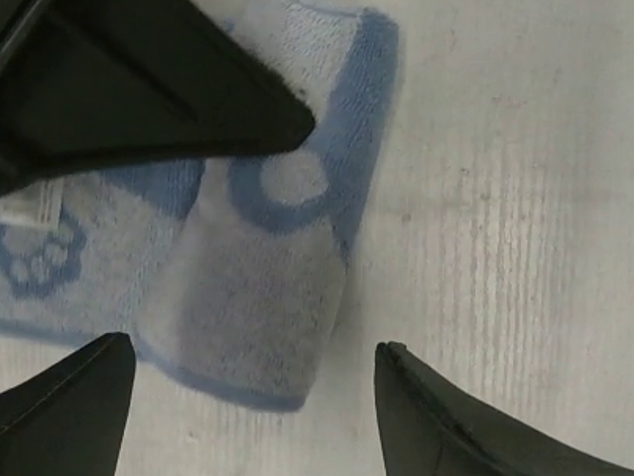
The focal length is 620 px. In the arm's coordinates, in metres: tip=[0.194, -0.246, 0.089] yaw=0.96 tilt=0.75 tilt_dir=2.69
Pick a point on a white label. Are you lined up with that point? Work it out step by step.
White label: pixel (32, 208)
Spot straight below the gripper: (277, 316)
Gap right in the picture ≈ -0.099 m
Gap up in the picture ≈ 0.032 m
Picture right, in the arm's axes = (cos(yaw), sin(yaw)) = (cos(0.96), sin(0.96)) = (0.574, 0.819)
Picture up, in the arm's axes = (-sin(yaw), cos(yaw)) = (-0.819, 0.574)
Move = gap right × picture right + gap up × picture up = -0.099 × (0.574, 0.819) + 0.032 × (-0.819, 0.574) = (-0.083, -0.063) m
New position = tip + move = (0.194, -0.246) + (-0.083, -0.063) = (0.111, -0.309) m
Length of the move = √((-0.083)² + (-0.063)²) = 0.104 m
Lined up (within 0.02 m)? 0.104 ≥ 0.02, so no
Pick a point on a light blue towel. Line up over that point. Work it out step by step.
Light blue towel: pixel (217, 259)
Spot straight below the gripper: (277, 316)
Gap right in the picture ≈ -0.020 m
Gap up in the picture ≈ 0.016 m
Picture right, in the arm's axes = (cos(yaw), sin(yaw)) = (cos(0.96), sin(0.96)) = (0.574, 0.819)
Picture up, in the arm's axes = (-sin(yaw), cos(yaw)) = (-0.819, 0.574)
Move = gap right × picture right + gap up × picture up = -0.020 × (0.574, 0.819) + 0.016 × (-0.819, 0.574) = (-0.025, -0.007) m
New position = tip + move = (0.194, -0.246) + (-0.025, -0.007) = (0.169, -0.253) m
Length of the move = √((-0.025)² + (-0.007)²) = 0.026 m
Lined up before moving (within 0.02 m)? 0.026 ≥ 0.02, so no
